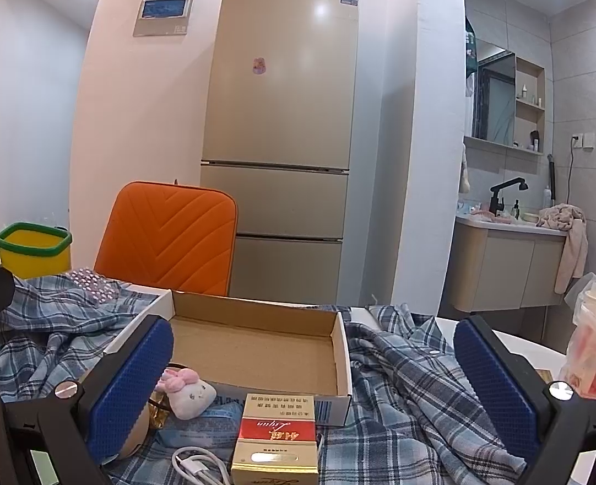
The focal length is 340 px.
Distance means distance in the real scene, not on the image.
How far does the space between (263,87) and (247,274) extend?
0.662 meters

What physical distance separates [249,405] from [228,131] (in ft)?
3.337

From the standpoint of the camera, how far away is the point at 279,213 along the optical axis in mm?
1174

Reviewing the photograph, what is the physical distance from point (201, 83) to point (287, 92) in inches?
26.97

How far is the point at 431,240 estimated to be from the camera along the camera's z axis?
1.307 m

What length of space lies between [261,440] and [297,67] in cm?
114.2

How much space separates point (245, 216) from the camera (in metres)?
1.170

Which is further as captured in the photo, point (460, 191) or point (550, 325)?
point (550, 325)

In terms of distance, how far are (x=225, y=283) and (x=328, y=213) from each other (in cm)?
65.8

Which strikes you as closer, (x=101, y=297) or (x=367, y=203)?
(x=101, y=297)

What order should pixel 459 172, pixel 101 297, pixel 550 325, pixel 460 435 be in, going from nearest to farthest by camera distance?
pixel 460 435 → pixel 101 297 → pixel 459 172 → pixel 550 325

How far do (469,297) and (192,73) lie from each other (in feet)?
5.641

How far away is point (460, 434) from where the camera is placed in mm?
236

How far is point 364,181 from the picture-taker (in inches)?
66.51

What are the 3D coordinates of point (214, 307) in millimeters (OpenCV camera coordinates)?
(-116, 90, 455)

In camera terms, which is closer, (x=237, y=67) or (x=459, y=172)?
(x=237, y=67)

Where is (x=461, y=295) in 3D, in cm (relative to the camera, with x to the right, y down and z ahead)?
(74.2, 25.1, 141.0)

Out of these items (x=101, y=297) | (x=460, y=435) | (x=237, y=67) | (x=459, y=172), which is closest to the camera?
(x=460, y=435)

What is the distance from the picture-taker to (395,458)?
23.6 centimetres

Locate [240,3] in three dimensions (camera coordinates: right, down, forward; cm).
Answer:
(-22.3, -86.8, 100.0)

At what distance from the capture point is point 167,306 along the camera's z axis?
0.439m

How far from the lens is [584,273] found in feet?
4.591

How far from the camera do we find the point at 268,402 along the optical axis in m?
0.255
